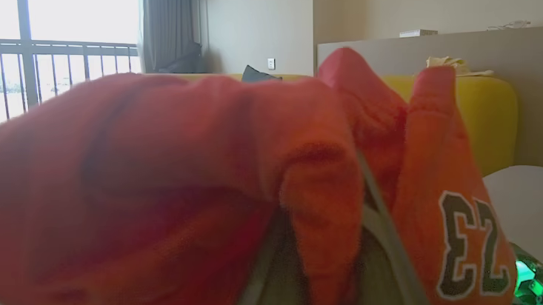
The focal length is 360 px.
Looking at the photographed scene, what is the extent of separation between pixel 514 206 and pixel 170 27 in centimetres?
322.7

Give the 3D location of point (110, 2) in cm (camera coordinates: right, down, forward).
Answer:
(-138.5, -130.2, 328.3)

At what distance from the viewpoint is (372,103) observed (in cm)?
11.2

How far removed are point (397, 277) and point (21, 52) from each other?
143.05 inches

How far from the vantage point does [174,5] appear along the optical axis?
332.3cm

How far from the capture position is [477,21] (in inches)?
63.00

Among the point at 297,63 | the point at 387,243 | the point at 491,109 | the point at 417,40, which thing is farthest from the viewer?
the point at 297,63

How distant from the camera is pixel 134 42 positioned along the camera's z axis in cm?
342.3

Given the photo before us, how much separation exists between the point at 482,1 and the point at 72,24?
3.121 meters

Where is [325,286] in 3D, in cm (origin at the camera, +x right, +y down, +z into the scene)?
(1.1, 2.8, 7.8)

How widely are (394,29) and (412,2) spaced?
18.6cm

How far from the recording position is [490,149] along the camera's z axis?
1216 millimetres

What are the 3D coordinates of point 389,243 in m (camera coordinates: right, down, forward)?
(0.025, 0.020, 0.077)

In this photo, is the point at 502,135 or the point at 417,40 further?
the point at 417,40

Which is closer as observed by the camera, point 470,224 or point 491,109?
point 470,224

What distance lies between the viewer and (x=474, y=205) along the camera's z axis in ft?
0.373

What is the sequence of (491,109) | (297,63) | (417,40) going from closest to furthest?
1. (491,109)
2. (417,40)
3. (297,63)

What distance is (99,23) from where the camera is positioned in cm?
327.5

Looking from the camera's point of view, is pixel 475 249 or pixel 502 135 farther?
pixel 502 135

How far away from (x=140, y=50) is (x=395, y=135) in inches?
141.47

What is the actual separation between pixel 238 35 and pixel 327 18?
0.890m

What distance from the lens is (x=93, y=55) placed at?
328.2 cm

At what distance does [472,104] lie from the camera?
46.87 inches
